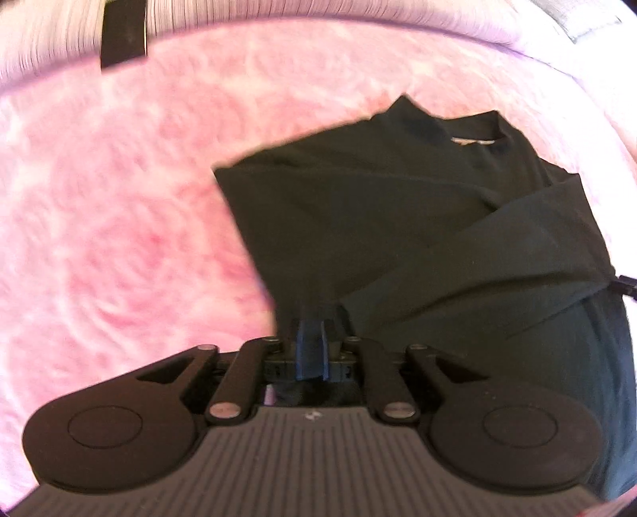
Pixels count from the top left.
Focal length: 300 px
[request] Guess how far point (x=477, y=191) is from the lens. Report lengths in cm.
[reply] 24.8 centimeters
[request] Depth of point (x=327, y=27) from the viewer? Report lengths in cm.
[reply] 34.2 centimeters
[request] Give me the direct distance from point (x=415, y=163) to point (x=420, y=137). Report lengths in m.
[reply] 0.036 meters
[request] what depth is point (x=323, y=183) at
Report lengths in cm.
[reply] 23.2 centimeters
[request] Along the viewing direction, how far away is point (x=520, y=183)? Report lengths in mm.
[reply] 270 millimeters
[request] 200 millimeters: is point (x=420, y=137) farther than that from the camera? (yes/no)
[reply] Yes
